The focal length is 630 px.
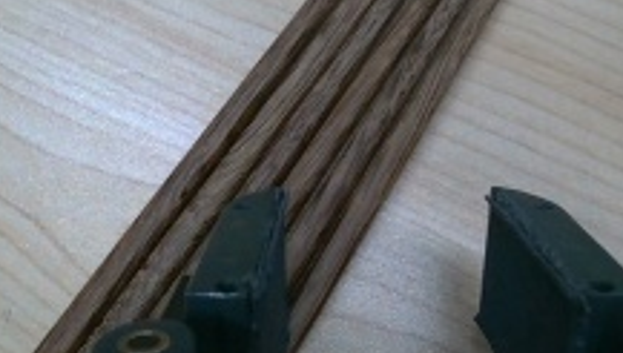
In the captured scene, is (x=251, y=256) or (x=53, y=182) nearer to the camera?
(x=251, y=256)

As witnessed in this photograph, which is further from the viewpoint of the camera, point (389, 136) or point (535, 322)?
point (389, 136)

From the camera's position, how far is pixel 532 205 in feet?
0.290

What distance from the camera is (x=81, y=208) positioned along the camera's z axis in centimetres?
12.5

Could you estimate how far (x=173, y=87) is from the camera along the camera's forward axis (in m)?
0.135

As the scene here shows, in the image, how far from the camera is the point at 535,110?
0.426 feet

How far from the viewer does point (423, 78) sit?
13.1 cm

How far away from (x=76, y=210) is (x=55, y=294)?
17 mm

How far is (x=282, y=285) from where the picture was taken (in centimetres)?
8.7

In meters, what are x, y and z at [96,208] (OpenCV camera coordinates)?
(-0.043, 0.006, 0.125)

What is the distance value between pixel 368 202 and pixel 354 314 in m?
0.022

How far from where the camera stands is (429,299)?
0.379 feet

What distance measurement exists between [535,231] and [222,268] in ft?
0.134

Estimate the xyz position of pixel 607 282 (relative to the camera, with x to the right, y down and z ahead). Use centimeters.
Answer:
(3.3, 1.2, 6.8)

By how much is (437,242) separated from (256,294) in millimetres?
59

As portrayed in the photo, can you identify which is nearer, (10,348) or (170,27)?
(10,348)

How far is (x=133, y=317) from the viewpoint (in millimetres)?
111

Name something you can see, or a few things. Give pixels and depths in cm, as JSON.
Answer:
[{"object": "chopsticks", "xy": [357, 81], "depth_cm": 12.9}]
